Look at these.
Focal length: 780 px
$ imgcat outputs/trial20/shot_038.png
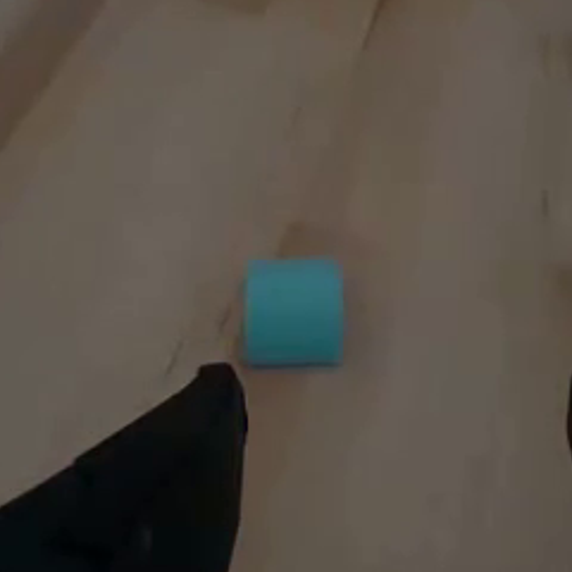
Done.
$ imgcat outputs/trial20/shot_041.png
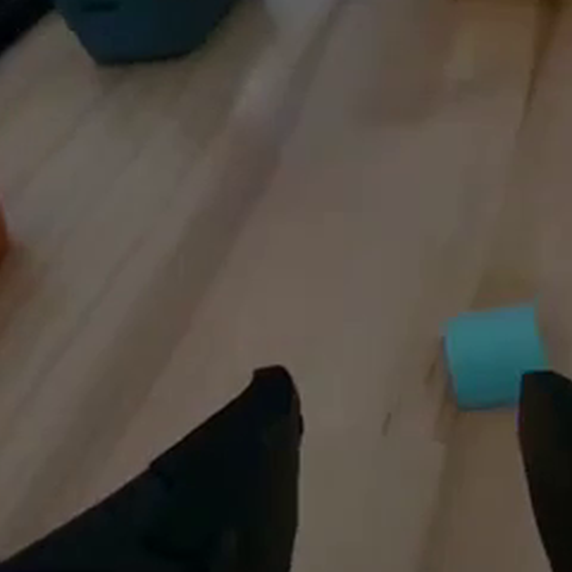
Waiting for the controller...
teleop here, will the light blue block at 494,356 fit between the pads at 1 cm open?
No
